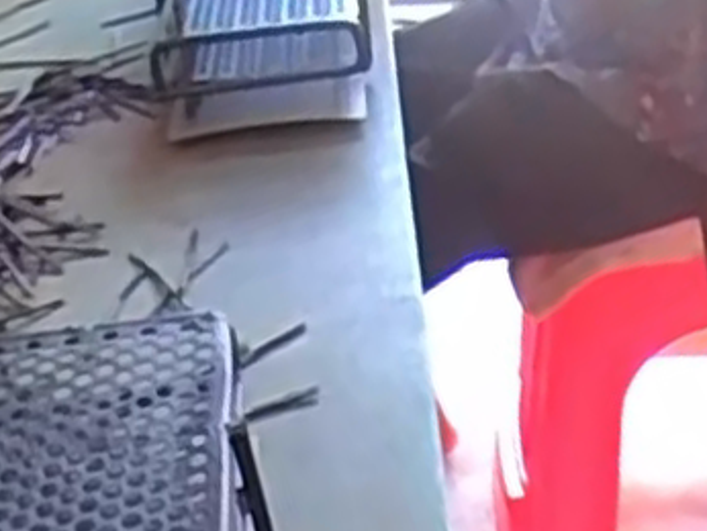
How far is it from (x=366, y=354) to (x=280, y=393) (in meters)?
0.058

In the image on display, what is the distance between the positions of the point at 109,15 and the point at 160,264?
0.459 m

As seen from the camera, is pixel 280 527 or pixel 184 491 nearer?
pixel 184 491

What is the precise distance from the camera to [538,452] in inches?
51.06

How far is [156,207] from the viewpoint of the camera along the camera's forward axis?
91.9cm

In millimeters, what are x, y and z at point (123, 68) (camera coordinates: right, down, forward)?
(-194, -166, 1143)

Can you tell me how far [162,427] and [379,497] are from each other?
0.447 ft

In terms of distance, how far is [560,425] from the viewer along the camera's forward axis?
124.3 cm

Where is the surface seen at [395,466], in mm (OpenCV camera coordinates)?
(20, 98, 678)

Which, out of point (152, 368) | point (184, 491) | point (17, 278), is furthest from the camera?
point (17, 278)

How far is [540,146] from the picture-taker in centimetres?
109.5

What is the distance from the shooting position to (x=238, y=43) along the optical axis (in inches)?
38.52

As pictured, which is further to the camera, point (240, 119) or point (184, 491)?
point (240, 119)

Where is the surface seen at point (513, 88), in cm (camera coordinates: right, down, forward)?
(13.1, -14.5, 112.1)

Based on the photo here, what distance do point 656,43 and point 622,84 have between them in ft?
0.139

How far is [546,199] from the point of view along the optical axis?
3.607 feet

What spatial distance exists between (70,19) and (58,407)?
75.6 centimetres

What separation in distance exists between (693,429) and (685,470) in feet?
0.156

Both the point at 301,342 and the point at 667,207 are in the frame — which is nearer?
the point at 301,342

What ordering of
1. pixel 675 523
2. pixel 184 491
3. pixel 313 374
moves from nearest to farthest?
1. pixel 184 491
2. pixel 313 374
3. pixel 675 523

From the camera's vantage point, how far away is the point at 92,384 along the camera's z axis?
1.949ft

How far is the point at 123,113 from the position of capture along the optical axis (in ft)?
3.490

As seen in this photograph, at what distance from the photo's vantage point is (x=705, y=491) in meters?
1.557
